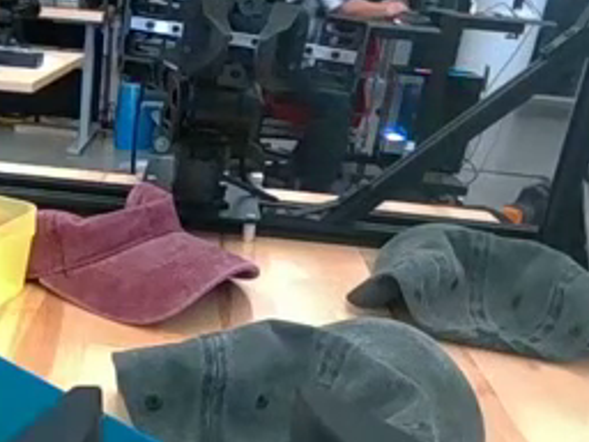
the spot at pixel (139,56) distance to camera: 61 centimeters
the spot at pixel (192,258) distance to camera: 59 centimeters
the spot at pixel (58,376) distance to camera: 45 centimeters
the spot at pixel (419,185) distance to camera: 92 centimeters
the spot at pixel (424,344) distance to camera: 49 centimeters
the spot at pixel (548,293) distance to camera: 63 centimeters
